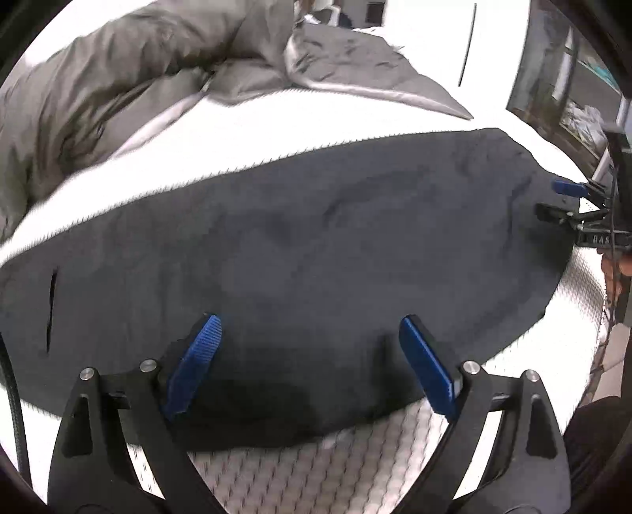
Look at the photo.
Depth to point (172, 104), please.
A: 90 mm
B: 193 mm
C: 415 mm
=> C: 415 mm
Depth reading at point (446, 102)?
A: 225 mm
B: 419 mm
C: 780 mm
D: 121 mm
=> B: 419 mm
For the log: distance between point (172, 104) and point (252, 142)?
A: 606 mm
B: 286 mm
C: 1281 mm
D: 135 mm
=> B: 286 mm
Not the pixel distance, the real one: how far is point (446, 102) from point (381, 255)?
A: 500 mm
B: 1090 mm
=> A: 500 mm
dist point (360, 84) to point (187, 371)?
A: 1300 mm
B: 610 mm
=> B: 610 mm
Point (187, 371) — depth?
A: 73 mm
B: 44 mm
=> A: 73 mm
